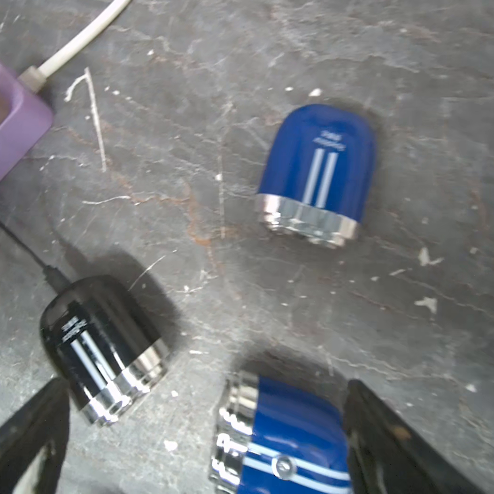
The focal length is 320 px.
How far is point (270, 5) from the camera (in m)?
0.208
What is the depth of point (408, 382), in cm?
17.9
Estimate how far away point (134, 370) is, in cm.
16.6
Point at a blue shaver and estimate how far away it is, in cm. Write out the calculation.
Position in the image: (318, 172)
Opposite edges: (300, 235), (338, 109)
Size in pixels = √((338 − 300)² + (235 − 109)²) = 132 px
Actual size ≈ 6.6 cm
Distance = focal length × actual size / size in pixels = 320 × 6.6 / 132 = 16.0 cm
